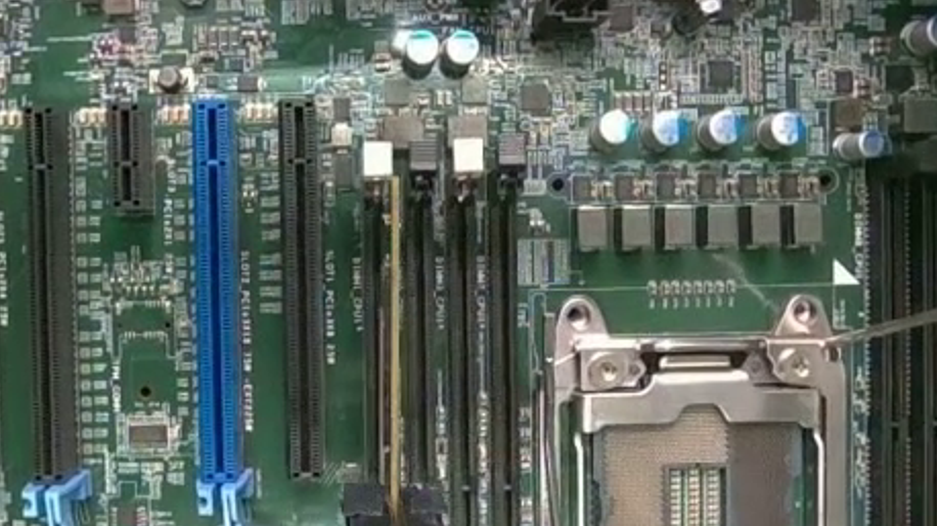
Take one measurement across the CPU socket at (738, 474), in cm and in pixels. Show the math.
Real span ≈ 7.1 cm
Edges: (565, 476), (849, 473)
Span in pixels = sqrt((849 - 565)^2 + (476 - 473)^2) = 284 px
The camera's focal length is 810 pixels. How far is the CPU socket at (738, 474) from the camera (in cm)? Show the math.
Depth = focal length * real span / span in pixels = 810 * 7.1 / 284 = 20.2 cm
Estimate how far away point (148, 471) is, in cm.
20.1
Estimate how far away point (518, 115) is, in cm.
19.9
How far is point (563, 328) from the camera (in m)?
0.198
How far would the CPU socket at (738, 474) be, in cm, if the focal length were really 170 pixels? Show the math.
Depth = focal length * real span / span in pixels = 170 * 7.1 / 284 = 4.2 cm
